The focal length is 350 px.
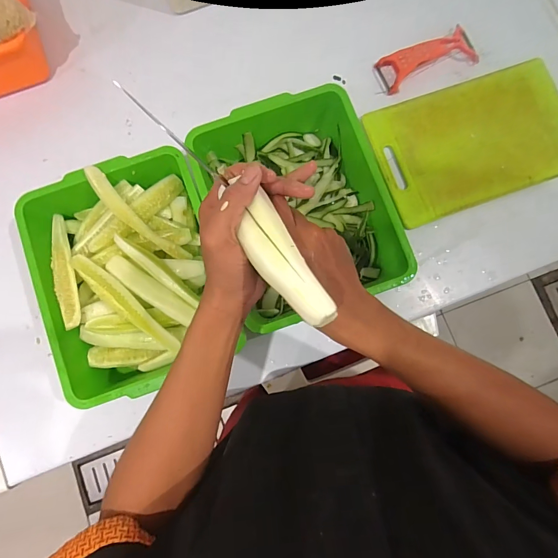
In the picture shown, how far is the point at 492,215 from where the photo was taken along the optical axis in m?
0.578

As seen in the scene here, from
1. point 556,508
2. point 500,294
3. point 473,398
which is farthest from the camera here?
point 500,294

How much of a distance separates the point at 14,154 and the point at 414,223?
670 mm

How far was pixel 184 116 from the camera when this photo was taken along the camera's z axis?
58.8 cm

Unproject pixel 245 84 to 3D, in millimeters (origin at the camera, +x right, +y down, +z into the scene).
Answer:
(-58, -340, 615)

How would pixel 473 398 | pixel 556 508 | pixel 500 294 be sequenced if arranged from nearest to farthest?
pixel 556 508
pixel 473 398
pixel 500 294

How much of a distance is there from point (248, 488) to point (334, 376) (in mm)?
293

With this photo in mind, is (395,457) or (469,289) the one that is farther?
(469,289)

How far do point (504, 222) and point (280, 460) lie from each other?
52.3 centimetres

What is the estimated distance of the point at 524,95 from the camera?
0.608 metres

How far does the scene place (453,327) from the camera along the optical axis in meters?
1.544

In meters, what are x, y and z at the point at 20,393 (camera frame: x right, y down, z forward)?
(-0.401, 0.177, 0.545)

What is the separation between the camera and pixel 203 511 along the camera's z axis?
0.270m

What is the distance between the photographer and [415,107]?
0.585m

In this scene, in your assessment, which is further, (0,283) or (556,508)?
(0,283)

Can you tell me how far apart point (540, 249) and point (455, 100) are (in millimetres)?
286

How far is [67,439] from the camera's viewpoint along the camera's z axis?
0.529 metres

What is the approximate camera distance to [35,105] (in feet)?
1.940

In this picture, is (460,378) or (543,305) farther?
(543,305)

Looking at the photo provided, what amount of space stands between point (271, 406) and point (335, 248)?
0.197 meters

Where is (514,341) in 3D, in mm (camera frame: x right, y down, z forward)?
(961, 254, 1431)

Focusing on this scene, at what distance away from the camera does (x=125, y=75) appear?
606 mm

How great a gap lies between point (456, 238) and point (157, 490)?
0.538m
